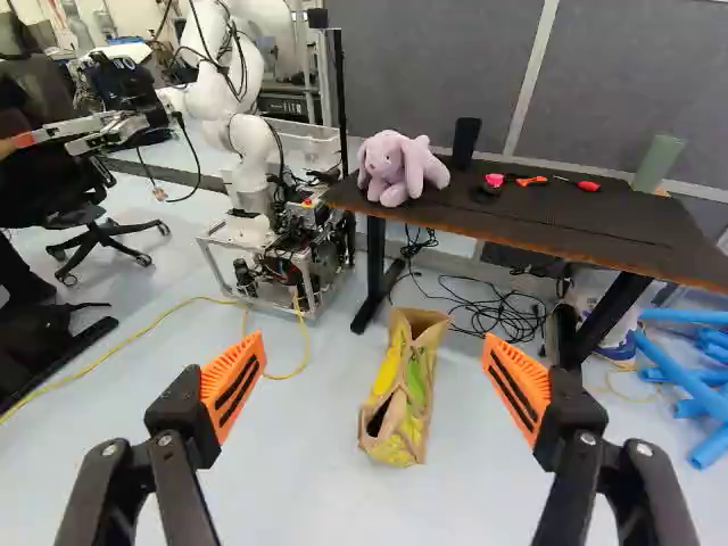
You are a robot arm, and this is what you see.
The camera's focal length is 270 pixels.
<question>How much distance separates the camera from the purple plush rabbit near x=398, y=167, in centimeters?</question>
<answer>75.2 centimeters.</answer>
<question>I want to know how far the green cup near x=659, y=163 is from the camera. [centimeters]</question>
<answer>84.9 centimeters.</answer>
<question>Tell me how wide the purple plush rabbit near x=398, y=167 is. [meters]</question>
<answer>0.233 meters.</answer>
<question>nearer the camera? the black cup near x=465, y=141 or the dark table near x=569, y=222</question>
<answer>The dark table.</answer>
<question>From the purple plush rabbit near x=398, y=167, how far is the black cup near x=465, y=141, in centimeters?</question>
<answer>40.4 centimeters.</answer>
